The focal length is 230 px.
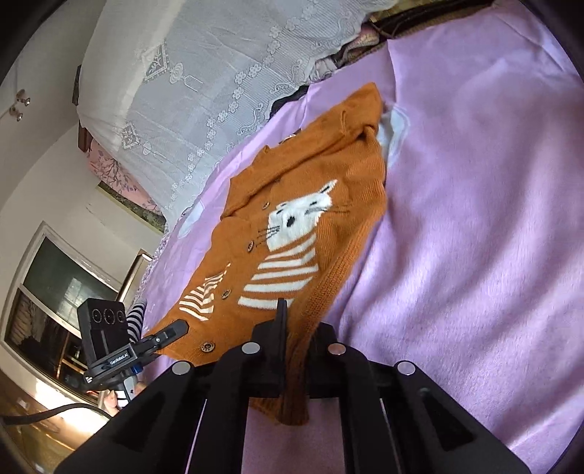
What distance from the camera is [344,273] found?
0.394 feet

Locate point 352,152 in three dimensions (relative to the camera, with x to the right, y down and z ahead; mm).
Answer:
(56, -92, 201)

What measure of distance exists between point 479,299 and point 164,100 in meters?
1.037

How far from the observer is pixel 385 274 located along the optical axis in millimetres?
113

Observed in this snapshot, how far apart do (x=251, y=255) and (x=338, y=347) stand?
0.503 feet

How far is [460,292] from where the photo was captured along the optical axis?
7.8 cm

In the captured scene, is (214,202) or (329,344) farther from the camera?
(214,202)

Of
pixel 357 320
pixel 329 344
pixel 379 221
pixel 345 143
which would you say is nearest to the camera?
pixel 329 344

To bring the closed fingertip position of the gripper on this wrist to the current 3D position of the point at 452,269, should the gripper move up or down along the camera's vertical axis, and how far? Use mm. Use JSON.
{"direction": "up", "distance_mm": 26}

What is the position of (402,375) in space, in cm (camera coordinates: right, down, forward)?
(3.9, 4.6, 6.4)

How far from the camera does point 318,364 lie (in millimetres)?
78

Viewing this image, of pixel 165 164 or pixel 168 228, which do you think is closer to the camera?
pixel 165 164

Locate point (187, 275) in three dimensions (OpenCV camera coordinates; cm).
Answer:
(-19.3, 5.0, 37.2)

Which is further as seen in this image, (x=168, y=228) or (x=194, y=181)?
(x=168, y=228)

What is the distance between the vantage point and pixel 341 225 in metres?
0.153

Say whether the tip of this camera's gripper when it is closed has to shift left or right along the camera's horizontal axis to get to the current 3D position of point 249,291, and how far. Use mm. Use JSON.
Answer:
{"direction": "left", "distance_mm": 37}

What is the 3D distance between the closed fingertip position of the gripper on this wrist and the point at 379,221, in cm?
7.6

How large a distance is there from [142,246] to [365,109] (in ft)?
6.330

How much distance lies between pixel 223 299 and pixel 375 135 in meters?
0.220

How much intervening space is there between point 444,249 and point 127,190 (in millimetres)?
1957

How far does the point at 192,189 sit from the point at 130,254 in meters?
1.064

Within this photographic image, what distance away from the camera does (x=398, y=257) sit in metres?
0.114

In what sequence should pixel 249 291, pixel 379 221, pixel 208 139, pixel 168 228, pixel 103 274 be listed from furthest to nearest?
pixel 103 274, pixel 168 228, pixel 208 139, pixel 249 291, pixel 379 221

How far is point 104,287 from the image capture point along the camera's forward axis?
134.1 centimetres

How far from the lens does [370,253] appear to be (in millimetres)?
129

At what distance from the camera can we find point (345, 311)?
0.387ft

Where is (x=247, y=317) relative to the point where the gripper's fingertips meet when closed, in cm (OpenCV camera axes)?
(-3.6, 1.5, 2.8)
